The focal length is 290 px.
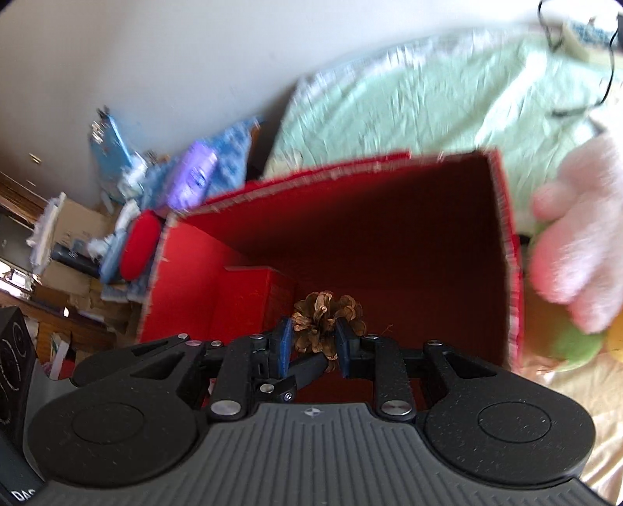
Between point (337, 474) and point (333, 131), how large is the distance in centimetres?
43.5

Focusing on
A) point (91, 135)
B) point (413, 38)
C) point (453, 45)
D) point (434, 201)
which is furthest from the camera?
point (91, 135)

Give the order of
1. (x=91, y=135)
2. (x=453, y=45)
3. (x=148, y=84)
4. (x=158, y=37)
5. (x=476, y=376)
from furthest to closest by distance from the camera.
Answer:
(x=91, y=135) → (x=148, y=84) → (x=158, y=37) → (x=453, y=45) → (x=476, y=376)

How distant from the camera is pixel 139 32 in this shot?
43.0 cm

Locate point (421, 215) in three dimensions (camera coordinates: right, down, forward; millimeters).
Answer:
(82, -28, 210)

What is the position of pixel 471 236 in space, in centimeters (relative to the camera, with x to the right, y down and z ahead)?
(13.5, -1.3, 22.2)

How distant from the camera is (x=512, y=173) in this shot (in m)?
0.246

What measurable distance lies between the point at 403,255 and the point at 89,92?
0.982 meters

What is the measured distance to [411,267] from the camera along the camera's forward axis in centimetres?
26.7

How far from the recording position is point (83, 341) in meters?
1.728

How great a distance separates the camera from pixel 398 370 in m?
0.072

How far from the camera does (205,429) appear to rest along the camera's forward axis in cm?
4.9

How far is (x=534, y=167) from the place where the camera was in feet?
0.761

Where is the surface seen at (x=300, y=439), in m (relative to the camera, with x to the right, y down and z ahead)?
(-0.003, 0.036, 0.047)

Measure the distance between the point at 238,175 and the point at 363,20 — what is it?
0.380 metres

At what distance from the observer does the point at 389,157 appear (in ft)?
0.545

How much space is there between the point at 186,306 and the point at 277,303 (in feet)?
0.337

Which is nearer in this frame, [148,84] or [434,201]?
[434,201]

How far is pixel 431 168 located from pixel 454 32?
1.408ft

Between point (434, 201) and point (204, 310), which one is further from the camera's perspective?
point (204, 310)

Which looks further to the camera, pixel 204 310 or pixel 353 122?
pixel 353 122

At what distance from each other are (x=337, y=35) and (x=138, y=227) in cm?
57.5

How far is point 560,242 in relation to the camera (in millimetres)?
110
